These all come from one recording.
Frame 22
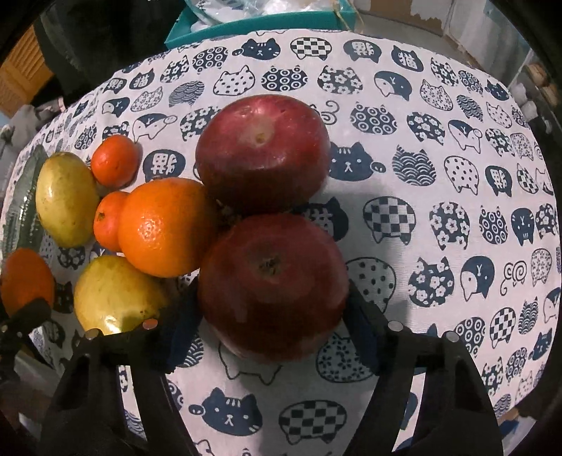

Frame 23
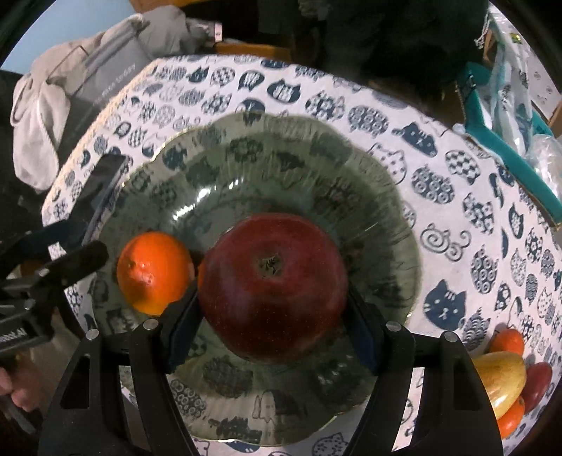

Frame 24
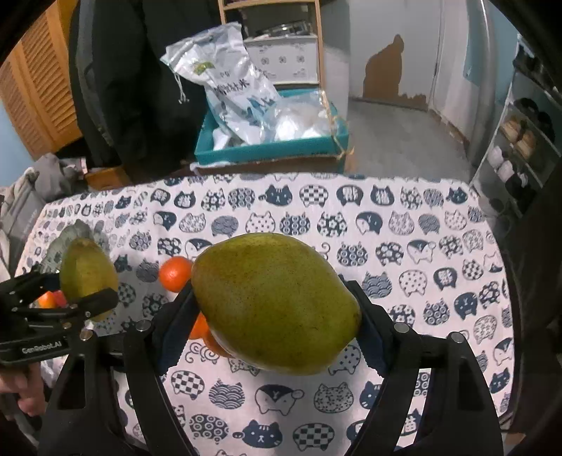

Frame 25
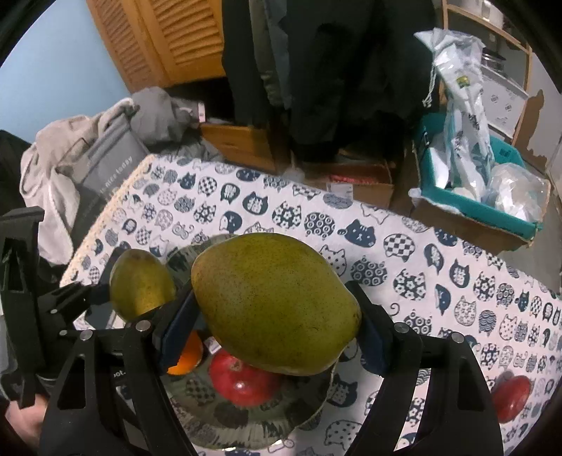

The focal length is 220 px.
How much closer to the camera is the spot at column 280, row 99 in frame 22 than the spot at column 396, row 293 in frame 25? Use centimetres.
9.9 centimeters
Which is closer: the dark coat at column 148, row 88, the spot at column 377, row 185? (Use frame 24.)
The spot at column 377, row 185
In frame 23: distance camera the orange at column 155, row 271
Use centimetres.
Approximately 13.1 centimeters
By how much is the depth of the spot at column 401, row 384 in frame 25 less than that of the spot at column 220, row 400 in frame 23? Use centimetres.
8.5 centimeters
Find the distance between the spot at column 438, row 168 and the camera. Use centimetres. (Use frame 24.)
Approximately 84.7 centimeters
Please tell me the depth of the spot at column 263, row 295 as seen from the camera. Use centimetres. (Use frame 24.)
Approximately 7.8 centimeters
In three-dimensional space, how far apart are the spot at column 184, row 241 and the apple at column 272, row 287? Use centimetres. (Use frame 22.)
Approximately 4.7 centimeters
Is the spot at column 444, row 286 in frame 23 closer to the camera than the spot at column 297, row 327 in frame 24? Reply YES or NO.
NO
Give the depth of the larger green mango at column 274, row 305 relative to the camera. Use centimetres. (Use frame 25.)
Approximately 7.6 centimeters
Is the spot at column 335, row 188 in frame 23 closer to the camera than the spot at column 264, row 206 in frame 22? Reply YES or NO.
NO
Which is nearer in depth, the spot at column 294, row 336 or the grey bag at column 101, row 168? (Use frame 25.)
The spot at column 294, row 336
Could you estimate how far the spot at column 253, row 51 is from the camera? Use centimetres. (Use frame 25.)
Approximately 35.4 centimeters
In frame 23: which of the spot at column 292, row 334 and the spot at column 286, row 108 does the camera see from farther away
The spot at column 286, row 108
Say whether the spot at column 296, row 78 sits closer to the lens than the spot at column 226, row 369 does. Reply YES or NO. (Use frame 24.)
NO
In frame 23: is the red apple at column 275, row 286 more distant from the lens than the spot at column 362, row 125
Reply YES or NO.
NO
